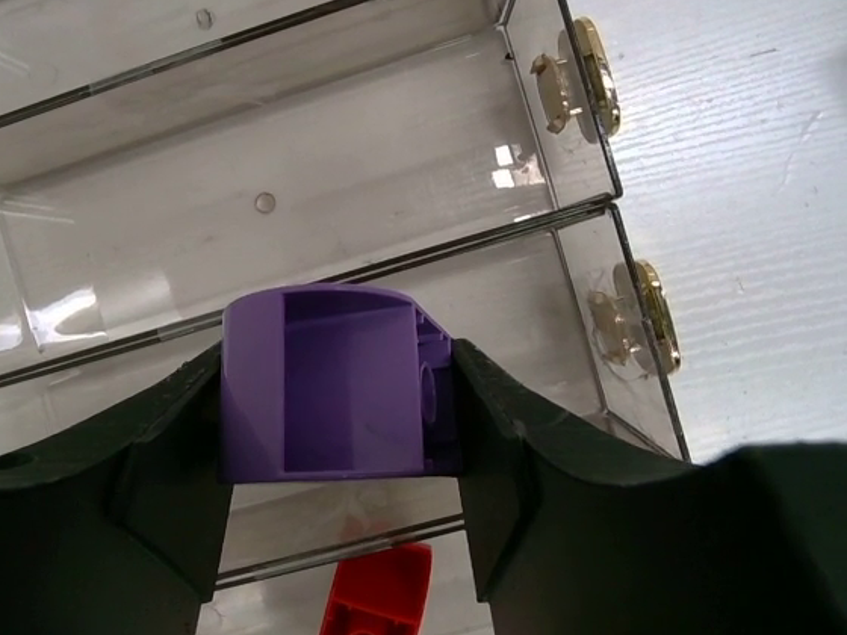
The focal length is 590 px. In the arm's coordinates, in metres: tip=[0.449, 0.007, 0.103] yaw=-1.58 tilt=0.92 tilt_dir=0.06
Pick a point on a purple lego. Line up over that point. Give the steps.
Purple lego: at (338, 390)
Spot straight below the gripper: (344, 349)
Error right in the image: about 0.004 m
Error up in the image: about -0.005 m
Image right, in the arm's axes = (cos(yaw), sin(yaw)) = (cos(-1.58), sin(-1.58)) = (-0.009, -1.000)
Image up, in the arm's axes = (-sin(yaw), cos(yaw)) = (1.000, -0.009)
Move = error right * image right + error up * image up = 0.004 * (-0.009, -1.000) + (-0.005) * (1.000, -0.009) = (-0.005, -0.004) m
Target = tip + move = (0.449, 0.007) + (-0.005, -0.004) = (0.444, 0.003) m
Distance to move = sqrt((-0.005)^2 + (-0.004)^2) = 0.006 m
Already lined up (within 0.02 m)? 0.006 < 0.02, so yes
